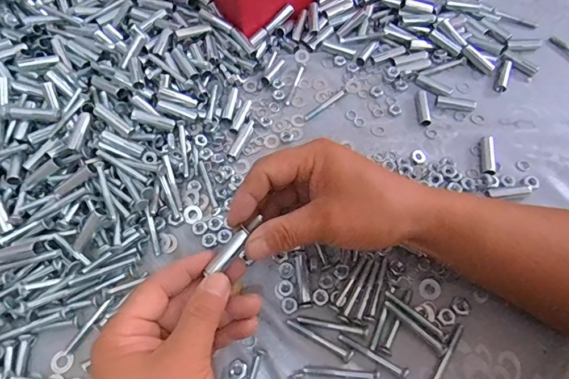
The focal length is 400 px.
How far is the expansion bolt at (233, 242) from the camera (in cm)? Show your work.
Edge pixels: (261, 215), (208, 275)
Real size ~ 5.6 cm
Apparent size = sqrt((261 - 208)**2 + (275 - 215)**2) = 80 px
Depth = focal length * real size / apparent size = 400 * 5.6 / 80 = 28.0 cm
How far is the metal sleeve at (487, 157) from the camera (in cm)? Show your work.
Edge pixels: (485, 136), (489, 174)
Real size ~ 3.8 cm
Apparent size = sqrt((489 - 485)**2 + (174 - 136)**2) = 38 px
Depth = focal length * real size / apparent size = 400 * 3.8 / 38 = 40.0 cm
